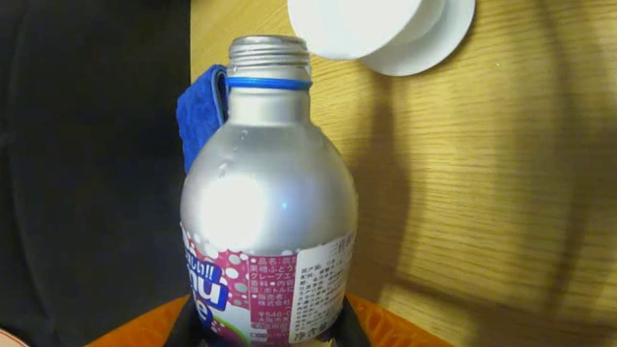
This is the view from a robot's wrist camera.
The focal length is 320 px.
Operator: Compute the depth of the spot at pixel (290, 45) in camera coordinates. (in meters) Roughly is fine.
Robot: Its depth is about 0.09 meters.
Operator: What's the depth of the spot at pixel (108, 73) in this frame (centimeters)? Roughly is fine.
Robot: 39 centimeters or so.
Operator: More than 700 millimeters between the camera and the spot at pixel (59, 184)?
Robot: no
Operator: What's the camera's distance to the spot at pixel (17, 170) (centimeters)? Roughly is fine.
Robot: I'd say 30 centimeters.
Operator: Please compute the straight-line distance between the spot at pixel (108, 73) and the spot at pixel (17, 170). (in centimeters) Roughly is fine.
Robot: About 22 centimeters apart.
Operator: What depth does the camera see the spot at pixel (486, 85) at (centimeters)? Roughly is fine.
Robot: Somewhere near 13 centimeters.
